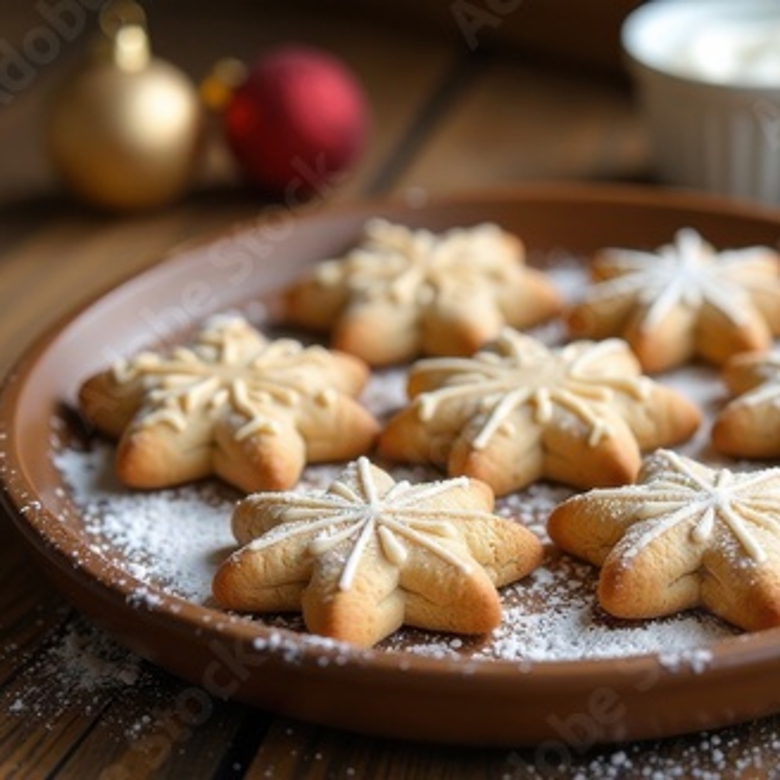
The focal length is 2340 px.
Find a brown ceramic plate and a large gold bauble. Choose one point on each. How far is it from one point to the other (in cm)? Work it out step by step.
Brown ceramic plate: pixel (550, 681), depth ≈ 50.3 cm
Large gold bauble: pixel (124, 129), depth ≈ 74.1 cm
Gap in the image plane ≈ 19.7 cm
Depth gap = 74.1 - 50.3 = 23.8 cm
Distance = √(gap in the image plane² + depth gap²) = √(19.7² + 23.8²) = 30.9 cm
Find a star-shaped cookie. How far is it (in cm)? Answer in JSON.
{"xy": [376, 555], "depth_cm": 53.8}
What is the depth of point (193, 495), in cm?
59.4
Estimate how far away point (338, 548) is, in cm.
53.9
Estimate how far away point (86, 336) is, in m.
0.643
